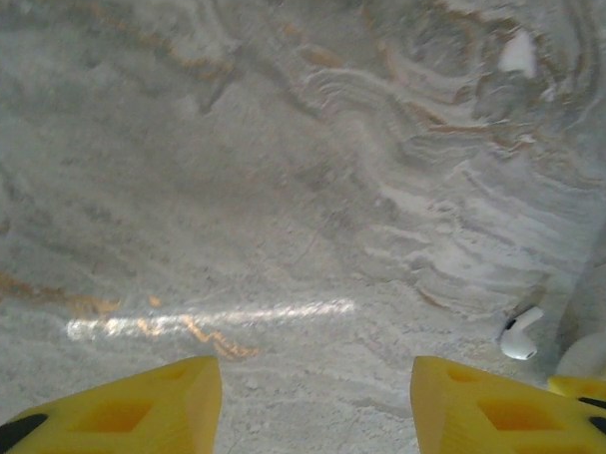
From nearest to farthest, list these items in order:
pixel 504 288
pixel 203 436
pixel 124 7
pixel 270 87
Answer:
1. pixel 203 436
2. pixel 124 7
3. pixel 270 87
4. pixel 504 288

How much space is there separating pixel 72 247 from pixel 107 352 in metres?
0.037

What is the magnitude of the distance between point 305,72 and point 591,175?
0.174 m

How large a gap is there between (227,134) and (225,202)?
2.2 cm

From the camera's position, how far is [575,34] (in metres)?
0.175

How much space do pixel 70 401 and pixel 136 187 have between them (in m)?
0.065

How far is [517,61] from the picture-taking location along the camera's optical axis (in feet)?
0.541

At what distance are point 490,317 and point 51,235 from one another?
19.8 centimetres

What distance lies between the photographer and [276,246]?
0.461 ft

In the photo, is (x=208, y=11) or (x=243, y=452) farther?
(x=243, y=452)

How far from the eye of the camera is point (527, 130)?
0.585 ft

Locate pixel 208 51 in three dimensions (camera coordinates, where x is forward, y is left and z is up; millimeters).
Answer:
(115, 28, 51)

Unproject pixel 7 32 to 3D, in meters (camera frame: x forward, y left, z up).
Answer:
(0.095, 0.072, 0.047)

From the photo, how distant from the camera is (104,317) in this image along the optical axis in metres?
0.122

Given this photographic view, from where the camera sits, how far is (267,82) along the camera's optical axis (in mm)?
124

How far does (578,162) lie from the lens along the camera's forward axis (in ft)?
0.655

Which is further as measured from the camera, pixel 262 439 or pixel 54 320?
pixel 262 439

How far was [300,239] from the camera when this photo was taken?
144mm

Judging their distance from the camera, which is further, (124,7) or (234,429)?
(234,429)

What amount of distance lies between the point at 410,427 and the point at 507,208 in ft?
0.395

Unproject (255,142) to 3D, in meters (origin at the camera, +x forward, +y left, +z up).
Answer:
(0.128, 0.016, 0.028)

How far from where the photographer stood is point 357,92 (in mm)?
138

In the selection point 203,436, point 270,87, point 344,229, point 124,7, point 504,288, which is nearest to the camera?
point 203,436
